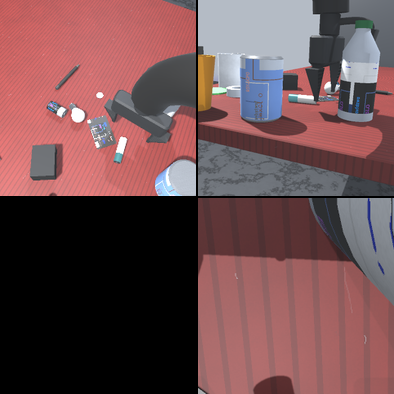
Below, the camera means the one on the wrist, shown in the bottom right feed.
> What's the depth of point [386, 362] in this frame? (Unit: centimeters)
Its depth is about 16.5 centimeters.
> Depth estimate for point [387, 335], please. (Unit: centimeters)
Approximately 16.1 centimeters.
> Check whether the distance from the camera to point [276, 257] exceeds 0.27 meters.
nope
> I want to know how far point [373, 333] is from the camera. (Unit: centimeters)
16.0 centimeters or so.
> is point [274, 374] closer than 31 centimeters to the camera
yep
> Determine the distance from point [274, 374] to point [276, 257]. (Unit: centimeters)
5.6 centimeters
